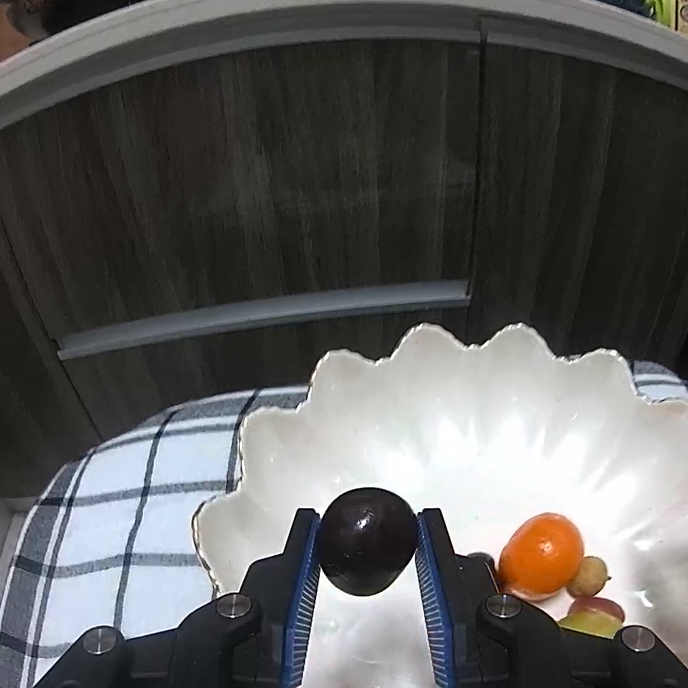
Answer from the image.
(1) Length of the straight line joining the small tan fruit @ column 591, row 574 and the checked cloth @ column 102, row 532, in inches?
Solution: 11.3 inches
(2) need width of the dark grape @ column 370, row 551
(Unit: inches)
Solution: 1.0 inches
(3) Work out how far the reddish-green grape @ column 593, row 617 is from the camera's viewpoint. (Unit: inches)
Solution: 6.4 inches
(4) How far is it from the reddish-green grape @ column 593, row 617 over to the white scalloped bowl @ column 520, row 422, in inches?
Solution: 5.5 inches
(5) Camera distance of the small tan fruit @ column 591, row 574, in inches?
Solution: 7.7 inches
